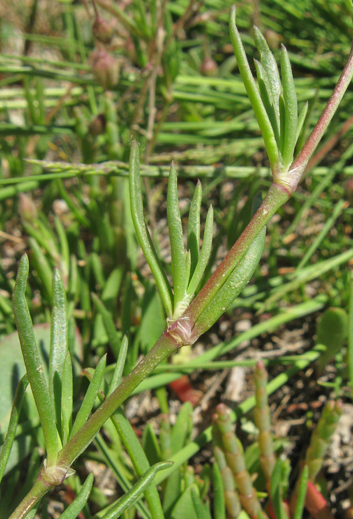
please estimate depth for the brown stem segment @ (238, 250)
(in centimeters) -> 7.4 centimetres
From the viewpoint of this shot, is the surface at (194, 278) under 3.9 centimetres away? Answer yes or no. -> no
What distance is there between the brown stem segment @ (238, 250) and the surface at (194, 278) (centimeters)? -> 0.7 centimetres
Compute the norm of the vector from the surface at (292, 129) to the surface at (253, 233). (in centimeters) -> 1.3 centimetres
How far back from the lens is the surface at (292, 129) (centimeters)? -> 7.7 centimetres
